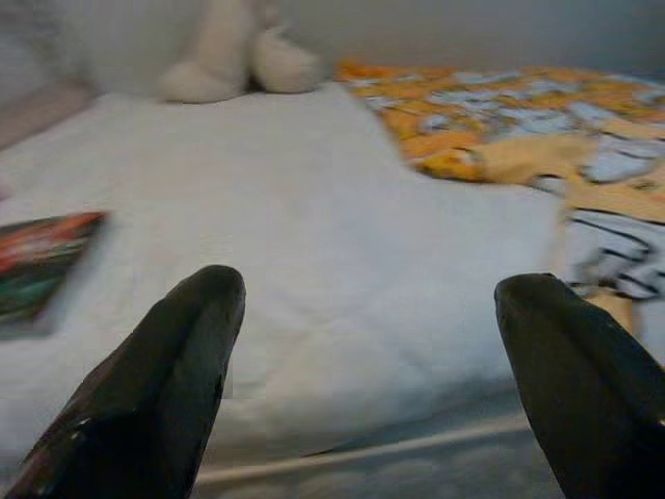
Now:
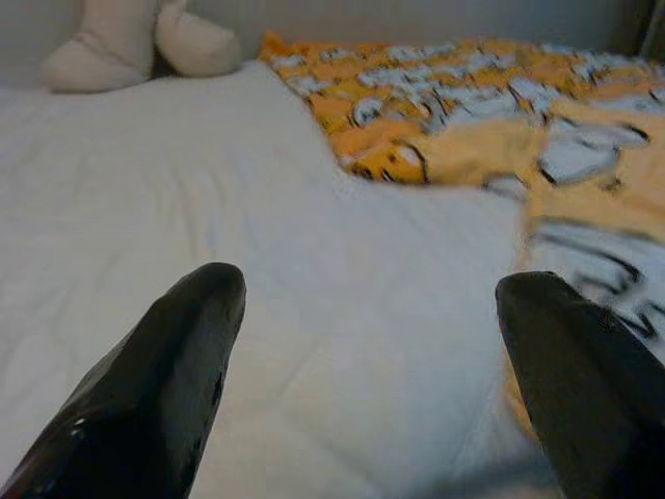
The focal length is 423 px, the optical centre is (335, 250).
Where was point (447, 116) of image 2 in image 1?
[505, 131]
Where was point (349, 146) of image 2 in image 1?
[415, 150]
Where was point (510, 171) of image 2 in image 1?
[555, 173]
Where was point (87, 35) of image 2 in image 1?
[197, 56]
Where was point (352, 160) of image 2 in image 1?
[416, 161]
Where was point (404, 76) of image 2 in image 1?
[469, 98]
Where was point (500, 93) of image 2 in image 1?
[558, 113]
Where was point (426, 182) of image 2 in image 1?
[480, 180]
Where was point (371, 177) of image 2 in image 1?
[432, 174]
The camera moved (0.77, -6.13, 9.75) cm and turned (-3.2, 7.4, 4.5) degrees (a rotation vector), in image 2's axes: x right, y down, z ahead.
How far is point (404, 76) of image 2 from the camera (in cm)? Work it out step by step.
Match in image 1: (469, 98)
Lens distortion: small
Corrected for the turn = (469, 98) rotated by (3.2, -7.4, -4.5) degrees = (400, 68)
Disparity in y = 68 − 76 = -8 px, too small to triangulate
Estimated depth ≈ 93.0 cm
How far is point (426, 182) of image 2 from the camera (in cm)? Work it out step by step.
Match in image 1: (480, 180)
Lens distortion: small
Corrected for the turn = (480, 180) rotated by (3.2, -7.4, -4.5) degrees = (416, 149)
Disparity in y = 149 − 182 = -33 px
Pixels from centre = 149 − 250 = -101 px
Depth = (focal length × move down − pixels from centre × move ahead) ÷ disparity = (423 × (-6.13) − (-101) × 9.75) ÷ (-33) = (-2592.99 − (-984.75)) ÷ (-33) = -1608.24 ÷ (-33) = 48.7 cm
